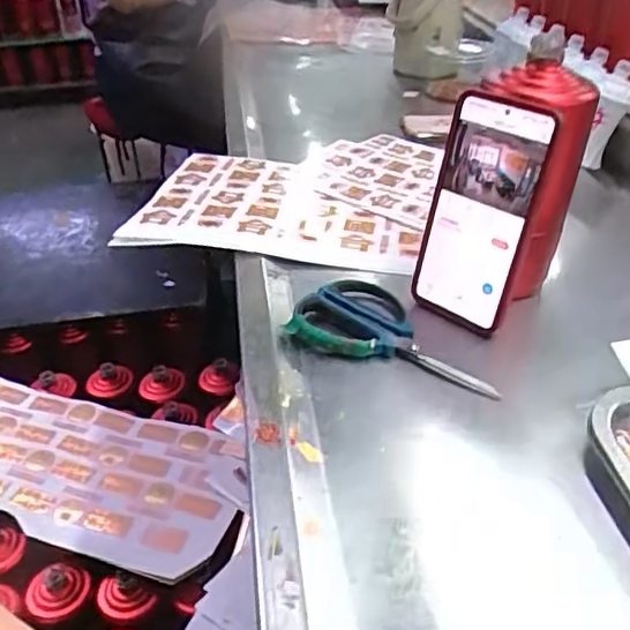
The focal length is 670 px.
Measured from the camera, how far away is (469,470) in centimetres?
40.9

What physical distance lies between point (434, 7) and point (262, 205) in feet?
2.19

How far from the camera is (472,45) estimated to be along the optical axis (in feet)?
3.64

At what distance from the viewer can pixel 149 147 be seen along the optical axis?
71.11 inches

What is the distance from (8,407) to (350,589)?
853 mm

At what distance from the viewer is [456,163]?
50.8 cm

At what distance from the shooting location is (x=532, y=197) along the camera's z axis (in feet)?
1.55

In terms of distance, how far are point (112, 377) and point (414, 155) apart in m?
0.64

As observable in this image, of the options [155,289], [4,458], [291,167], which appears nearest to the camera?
[291,167]

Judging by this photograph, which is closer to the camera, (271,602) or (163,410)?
(271,602)

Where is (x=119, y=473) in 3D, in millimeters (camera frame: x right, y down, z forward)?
(-271, 219, 927)

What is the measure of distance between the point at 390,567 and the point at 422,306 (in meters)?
0.25

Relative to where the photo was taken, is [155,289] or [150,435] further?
[155,289]

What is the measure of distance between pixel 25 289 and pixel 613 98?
3.598 feet

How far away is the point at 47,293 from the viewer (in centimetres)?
132.2

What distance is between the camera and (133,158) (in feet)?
5.93

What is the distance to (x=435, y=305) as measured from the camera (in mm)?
542

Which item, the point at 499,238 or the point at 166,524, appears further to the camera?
the point at 166,524

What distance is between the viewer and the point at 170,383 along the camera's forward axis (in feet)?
3.70

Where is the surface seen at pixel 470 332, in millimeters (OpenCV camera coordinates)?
(121, 14, 523)

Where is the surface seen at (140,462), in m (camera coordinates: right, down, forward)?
(-0.246, 0.207, 0.942)

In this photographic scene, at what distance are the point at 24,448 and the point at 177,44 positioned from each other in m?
0.93

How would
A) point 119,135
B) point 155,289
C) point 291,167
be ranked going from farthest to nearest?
point 119,135, point 155,289, point 291,167
